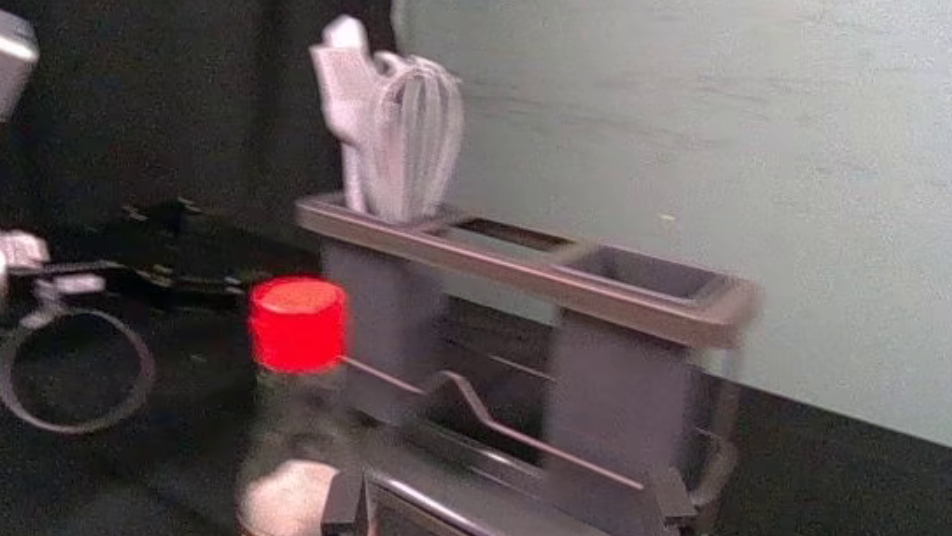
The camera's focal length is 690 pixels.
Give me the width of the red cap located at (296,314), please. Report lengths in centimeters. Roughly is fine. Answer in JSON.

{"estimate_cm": 3}

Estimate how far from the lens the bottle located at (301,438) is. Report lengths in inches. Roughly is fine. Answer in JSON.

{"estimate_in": 9}

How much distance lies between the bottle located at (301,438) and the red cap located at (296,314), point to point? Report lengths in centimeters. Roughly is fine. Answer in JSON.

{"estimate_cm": 4}

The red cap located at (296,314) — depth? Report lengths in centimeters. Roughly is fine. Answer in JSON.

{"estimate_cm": 22}

